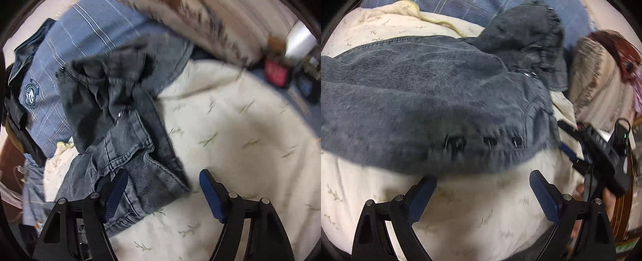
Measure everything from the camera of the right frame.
pixel (566,109) z distance from camera - 306 millimetres
front-most of pixel (387,175), pixel (520,220) - pixel (387,175)
camera depth of pixel (535,206) - 182 millimetres
3D distance between pixel (566,109) and pixel (487,207) - 344 millimetres
measured depth of pixel (468,227) - 119 millimetres
estimated depth of pixel (487,207) - 139 millimetres
pixel (580,161) depth estimate - 166 millimetres
